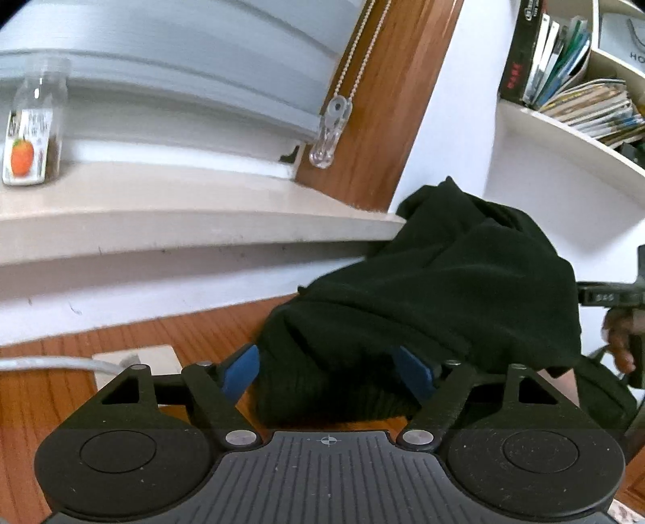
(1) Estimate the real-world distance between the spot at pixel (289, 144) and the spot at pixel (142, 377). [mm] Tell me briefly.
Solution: roughly 356 mm
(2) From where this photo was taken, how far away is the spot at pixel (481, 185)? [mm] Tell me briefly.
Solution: Roughly 777 mm.
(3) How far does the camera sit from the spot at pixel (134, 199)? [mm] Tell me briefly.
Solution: About 156 mm from the camera.
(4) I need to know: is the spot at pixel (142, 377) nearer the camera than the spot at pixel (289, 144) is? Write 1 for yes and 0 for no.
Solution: 1
